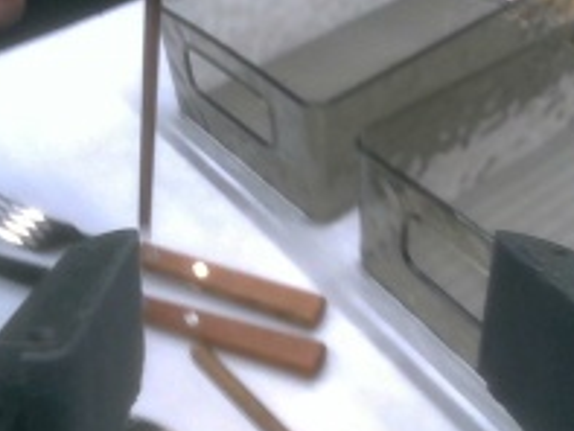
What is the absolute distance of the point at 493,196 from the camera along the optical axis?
33.5 cm

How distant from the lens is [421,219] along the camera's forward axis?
0.244 meters

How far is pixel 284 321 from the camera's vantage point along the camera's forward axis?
29.0 centimetres

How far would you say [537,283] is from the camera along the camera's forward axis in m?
0.084

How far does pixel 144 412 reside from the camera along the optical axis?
10.34 inches

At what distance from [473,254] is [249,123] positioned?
15.5 cm

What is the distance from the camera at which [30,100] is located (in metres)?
0.434

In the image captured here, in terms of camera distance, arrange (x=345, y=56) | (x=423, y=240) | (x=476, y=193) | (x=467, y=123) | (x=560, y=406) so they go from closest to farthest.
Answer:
(x=560, y=406), (x=423, y=240), (x=467, y=123), (x=476, y=193), (x=345, y=56)

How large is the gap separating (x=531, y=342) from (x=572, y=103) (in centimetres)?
30.5

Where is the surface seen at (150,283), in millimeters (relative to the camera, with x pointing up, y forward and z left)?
(-34, 313, 69)

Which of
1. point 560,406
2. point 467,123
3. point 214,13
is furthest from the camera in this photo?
point 214,13

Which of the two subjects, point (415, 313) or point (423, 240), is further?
point (415, 313)

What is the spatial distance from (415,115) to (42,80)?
0.296 metres

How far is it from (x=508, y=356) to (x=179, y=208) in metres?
0.274

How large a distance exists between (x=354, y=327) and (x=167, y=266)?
9.4 cm

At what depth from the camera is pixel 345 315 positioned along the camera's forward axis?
29.1 centimetres

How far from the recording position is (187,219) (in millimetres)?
342

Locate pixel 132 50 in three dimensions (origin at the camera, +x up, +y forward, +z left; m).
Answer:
(0.123, 0.470, 0.116)

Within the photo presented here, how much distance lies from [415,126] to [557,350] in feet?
0.686

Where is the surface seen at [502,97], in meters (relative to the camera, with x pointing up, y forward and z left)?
(0.056, 0.309, -0.102)

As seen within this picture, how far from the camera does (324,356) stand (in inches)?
10.83

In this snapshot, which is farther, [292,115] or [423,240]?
[292,115]

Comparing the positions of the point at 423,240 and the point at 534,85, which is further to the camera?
the point at 534,85
